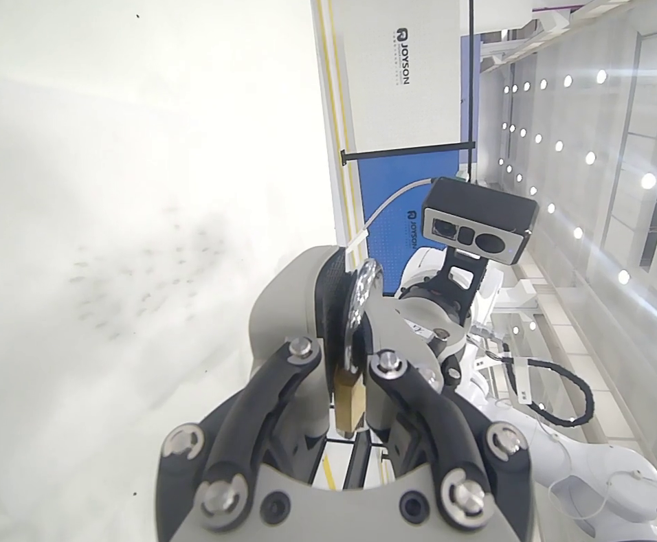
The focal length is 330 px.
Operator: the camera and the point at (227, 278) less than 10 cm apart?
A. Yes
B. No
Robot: B
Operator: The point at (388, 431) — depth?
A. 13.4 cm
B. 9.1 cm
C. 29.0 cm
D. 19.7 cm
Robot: B
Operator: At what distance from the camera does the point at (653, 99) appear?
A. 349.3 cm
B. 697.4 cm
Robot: A
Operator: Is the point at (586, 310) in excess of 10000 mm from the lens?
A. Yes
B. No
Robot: B
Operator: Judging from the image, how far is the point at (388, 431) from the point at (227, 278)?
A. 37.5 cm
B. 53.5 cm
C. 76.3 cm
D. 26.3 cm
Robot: D
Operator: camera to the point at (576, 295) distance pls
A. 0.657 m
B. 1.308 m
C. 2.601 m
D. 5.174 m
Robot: D
